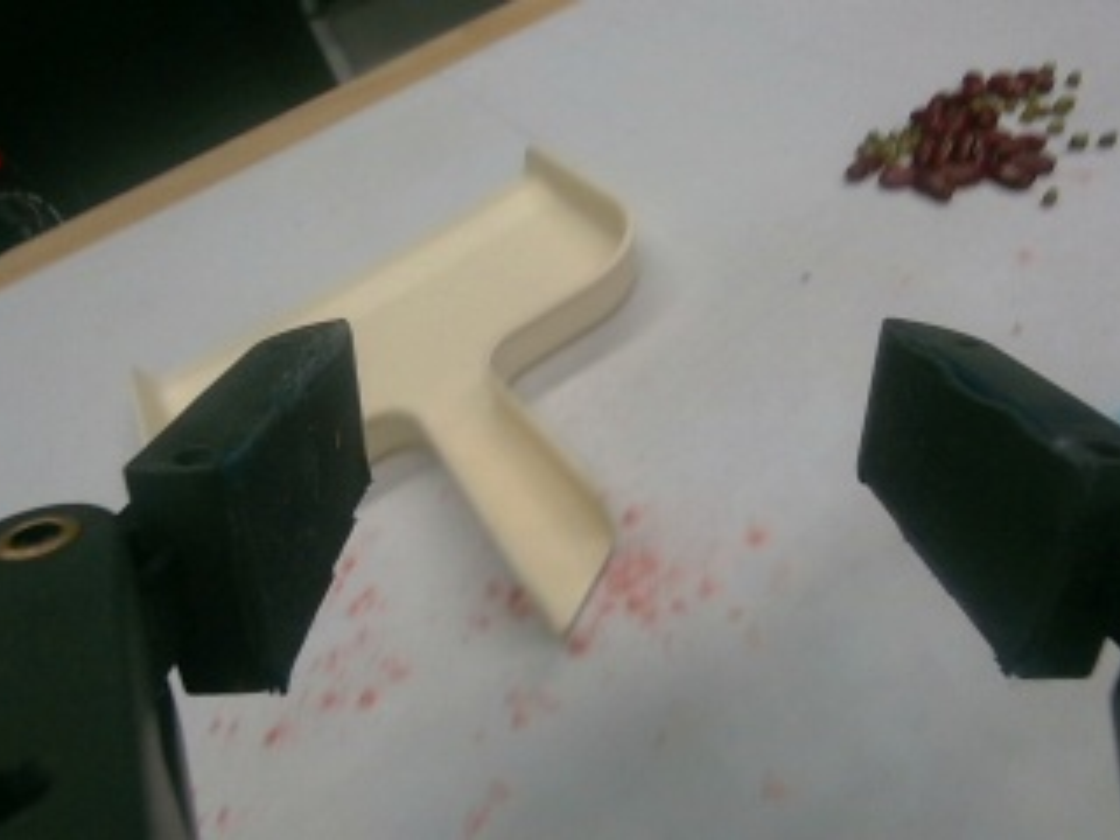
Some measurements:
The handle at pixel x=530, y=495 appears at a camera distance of 8.3 in.
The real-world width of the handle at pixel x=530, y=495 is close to 1.1 in.
